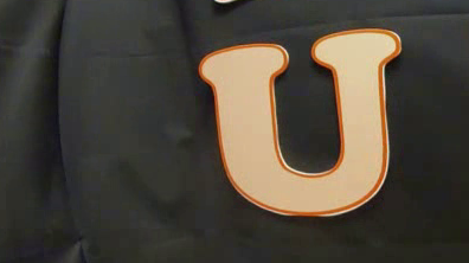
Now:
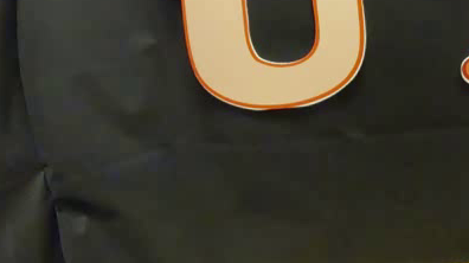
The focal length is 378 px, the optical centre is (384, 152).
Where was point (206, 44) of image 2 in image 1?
[238, 149]
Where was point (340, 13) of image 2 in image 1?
[364, 129]
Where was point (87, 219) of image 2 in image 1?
out of view
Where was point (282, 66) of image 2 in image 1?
[309, 177]
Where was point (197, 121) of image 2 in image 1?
[227, 215]
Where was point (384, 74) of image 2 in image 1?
[406, 190]
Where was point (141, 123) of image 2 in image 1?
[175, 211]
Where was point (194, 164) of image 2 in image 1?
[224, 254]
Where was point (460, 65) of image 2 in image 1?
out of view
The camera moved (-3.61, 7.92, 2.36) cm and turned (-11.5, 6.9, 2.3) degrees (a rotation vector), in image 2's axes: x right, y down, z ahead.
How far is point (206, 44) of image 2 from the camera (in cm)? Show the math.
Same point in image 1: (238, 149)
Lens distortion: too large to triangulate
Depth by eye ≈ 54.4 cm
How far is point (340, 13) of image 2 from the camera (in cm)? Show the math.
Same point in image 1: (364, 129)
Lens distortion: too large to triangulate
Depth by eye ≈ 53.3 cm
